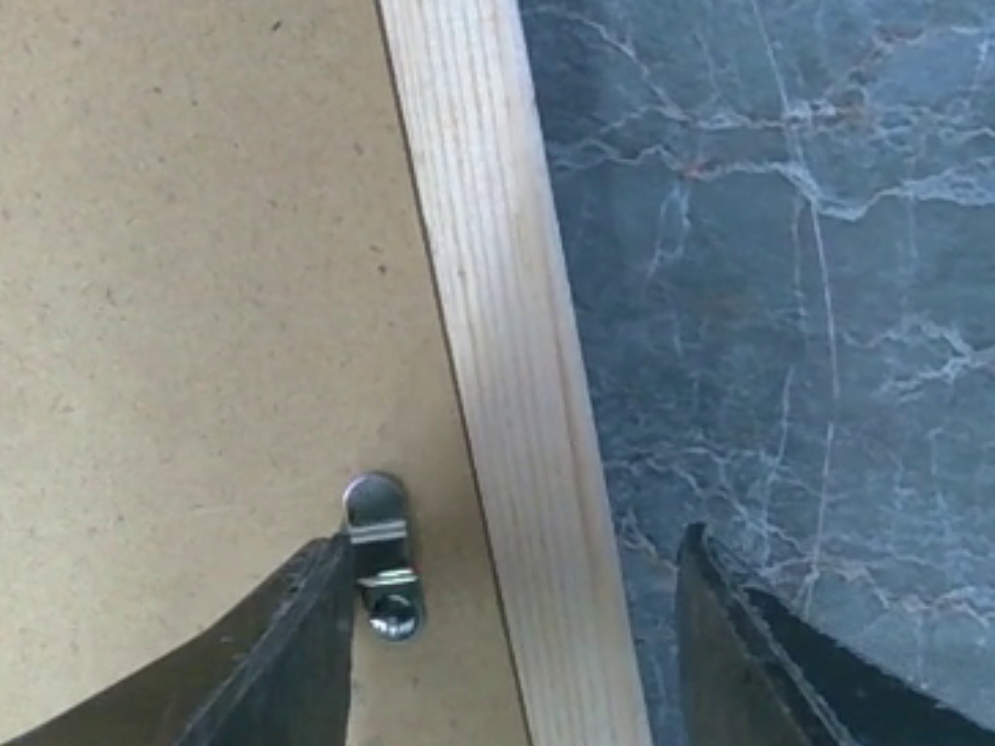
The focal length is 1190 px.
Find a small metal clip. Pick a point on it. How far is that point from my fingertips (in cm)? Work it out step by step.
Where the fingertips would meet: at (515, 563), depth ≈ 15.0 cm
Small metal clip: at (376, 527), depth ≈ 15.1 cm
Forward = object depth - fingertip depth = 15.1 - 15.0 = 0.1 cm
Right of the fingertips ≈ -1.8 cm
Down from the fingertips ≈ -0.4 cm
Straight-line distance = sqrt(forward^2 + right^2 + down^2) = sqrt(0.1^2 + (-1.8)^2 + (-0.4)^2) = 1.8 cm
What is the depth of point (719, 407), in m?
0.160
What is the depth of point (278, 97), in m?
0.143
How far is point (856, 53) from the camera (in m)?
0.151
